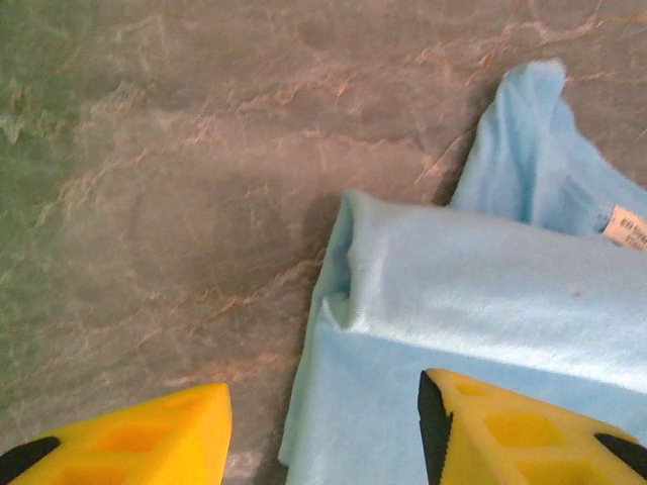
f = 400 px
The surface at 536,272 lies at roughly 5.5 in from the camera.
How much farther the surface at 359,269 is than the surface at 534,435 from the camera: 2.3 in.
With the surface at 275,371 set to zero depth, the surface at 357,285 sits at -1.8 in.
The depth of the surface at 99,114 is 5.9 in.
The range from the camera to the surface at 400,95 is 6.7 in.
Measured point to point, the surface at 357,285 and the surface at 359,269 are 0.2 in apart.
